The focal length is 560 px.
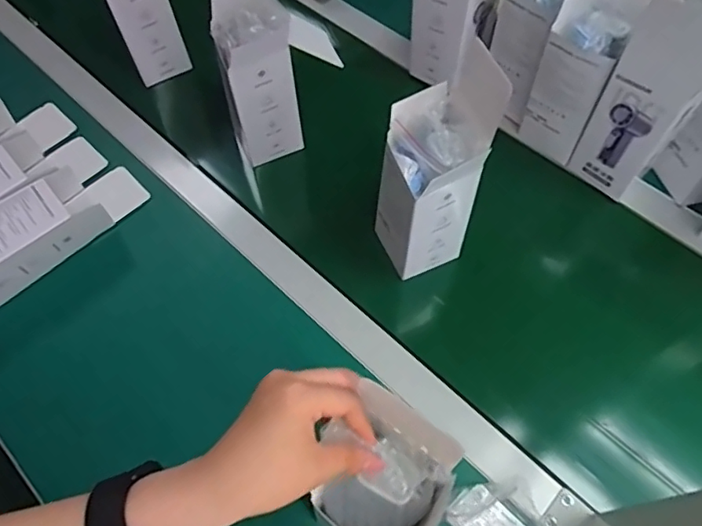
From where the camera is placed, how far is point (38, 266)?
0.589 meters

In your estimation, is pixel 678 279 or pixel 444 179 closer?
pixel 444 179

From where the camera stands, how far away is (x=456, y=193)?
1.651ft

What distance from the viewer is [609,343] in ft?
2.687

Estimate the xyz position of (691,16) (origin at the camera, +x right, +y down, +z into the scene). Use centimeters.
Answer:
(29.8, -21.6, 49.4)

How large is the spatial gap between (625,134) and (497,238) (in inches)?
10.25

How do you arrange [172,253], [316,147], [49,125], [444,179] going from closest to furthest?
[444,179] < [172,253] < [49,125] < [316,147]

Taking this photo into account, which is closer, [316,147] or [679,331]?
[679,331]

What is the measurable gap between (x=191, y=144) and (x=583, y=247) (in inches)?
23.79

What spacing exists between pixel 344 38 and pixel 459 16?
1.061ft

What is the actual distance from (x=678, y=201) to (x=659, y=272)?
0.486ft

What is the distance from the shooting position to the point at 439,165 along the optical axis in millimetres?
492

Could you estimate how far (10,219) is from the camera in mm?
566

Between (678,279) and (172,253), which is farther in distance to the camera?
(678,279)

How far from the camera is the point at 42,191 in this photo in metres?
0.594

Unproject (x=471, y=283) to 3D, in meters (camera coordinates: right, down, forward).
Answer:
(0.178, 0.029, 0.837)

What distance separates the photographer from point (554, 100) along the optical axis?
0.625 m

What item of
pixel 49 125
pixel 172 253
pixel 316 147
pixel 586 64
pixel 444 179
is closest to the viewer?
pixel 444 179

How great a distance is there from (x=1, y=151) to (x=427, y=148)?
479 mm

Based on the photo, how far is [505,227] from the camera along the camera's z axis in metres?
0.806

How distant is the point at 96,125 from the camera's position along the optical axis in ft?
2.358

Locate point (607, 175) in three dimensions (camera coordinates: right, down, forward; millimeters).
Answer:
(289, -99, 640)

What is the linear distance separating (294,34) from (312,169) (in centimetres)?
50.5
